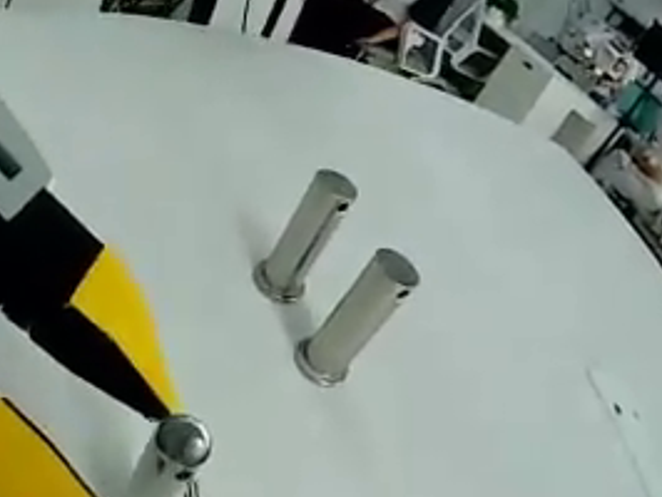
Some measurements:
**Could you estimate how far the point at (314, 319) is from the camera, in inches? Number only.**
9.9

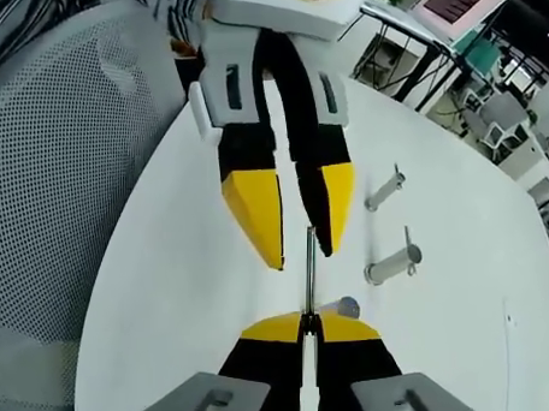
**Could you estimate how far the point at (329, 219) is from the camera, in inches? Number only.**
5.0

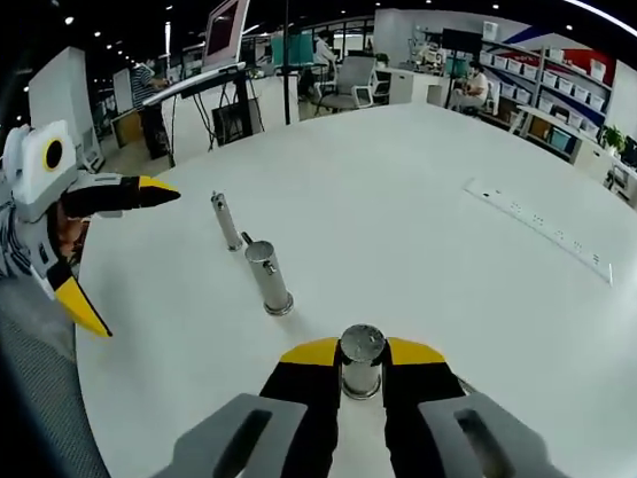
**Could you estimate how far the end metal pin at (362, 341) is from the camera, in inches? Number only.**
4.0

